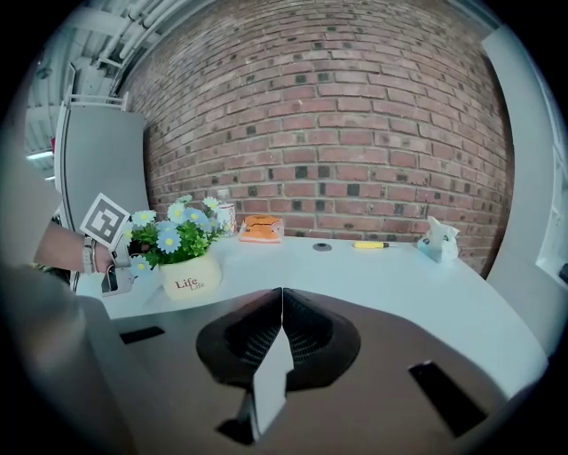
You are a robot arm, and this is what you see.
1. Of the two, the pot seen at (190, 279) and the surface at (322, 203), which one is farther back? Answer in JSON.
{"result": "surface at (322, 203)"}
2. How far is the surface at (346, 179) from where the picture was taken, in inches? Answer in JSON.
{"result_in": 16.2}
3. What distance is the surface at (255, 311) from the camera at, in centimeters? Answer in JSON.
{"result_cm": 7.2}
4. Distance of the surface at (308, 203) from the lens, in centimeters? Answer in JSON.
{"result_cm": 47.3}
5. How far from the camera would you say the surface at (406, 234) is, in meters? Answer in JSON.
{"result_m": 0.401}
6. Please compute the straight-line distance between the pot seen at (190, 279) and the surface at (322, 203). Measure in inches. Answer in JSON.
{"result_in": 17.2}
